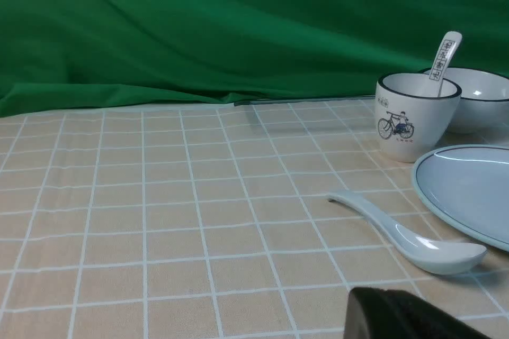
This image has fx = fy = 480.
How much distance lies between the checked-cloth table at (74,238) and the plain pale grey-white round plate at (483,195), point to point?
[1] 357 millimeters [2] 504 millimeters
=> 1
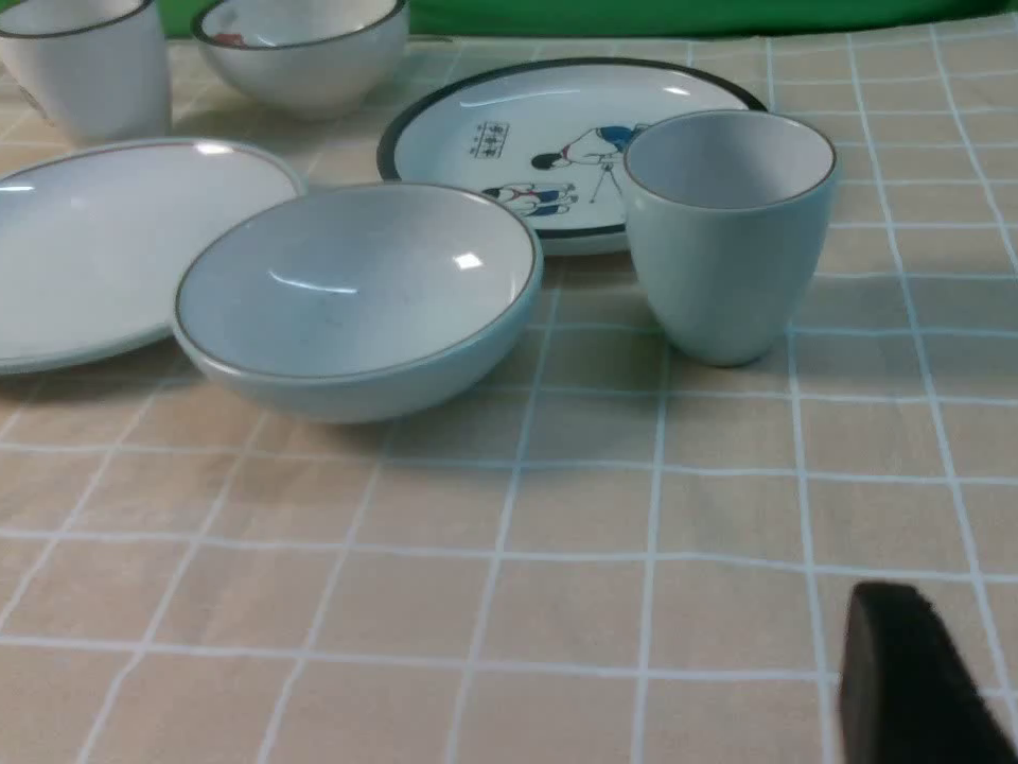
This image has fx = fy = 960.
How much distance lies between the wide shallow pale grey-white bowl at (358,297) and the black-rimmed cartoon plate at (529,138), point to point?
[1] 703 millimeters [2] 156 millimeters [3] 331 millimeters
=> 2
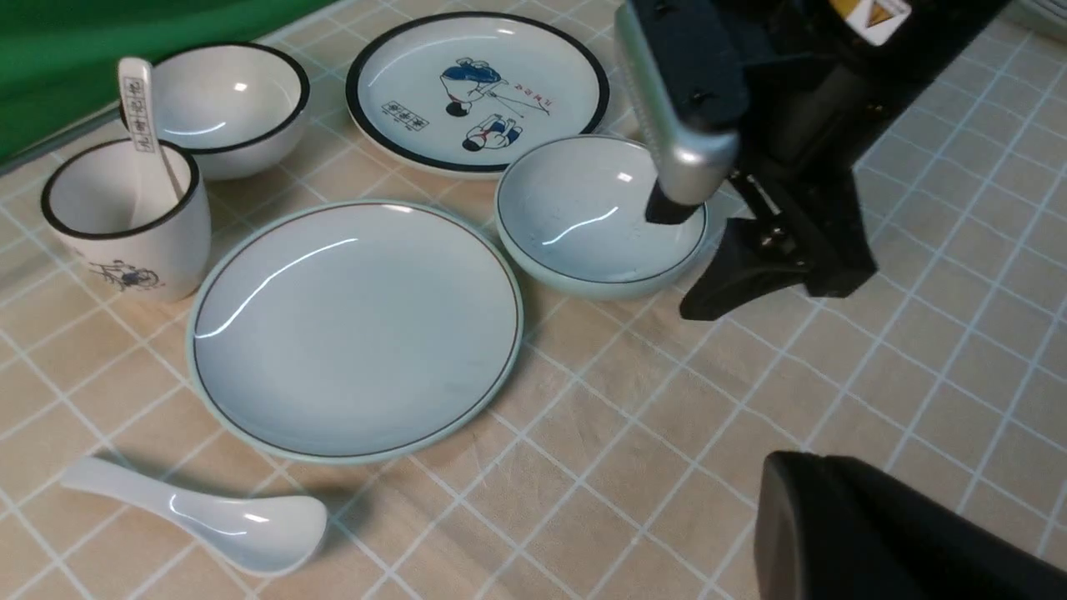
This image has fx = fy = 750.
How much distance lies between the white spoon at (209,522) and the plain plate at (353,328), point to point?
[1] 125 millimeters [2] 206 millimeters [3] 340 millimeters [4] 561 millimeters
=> 1
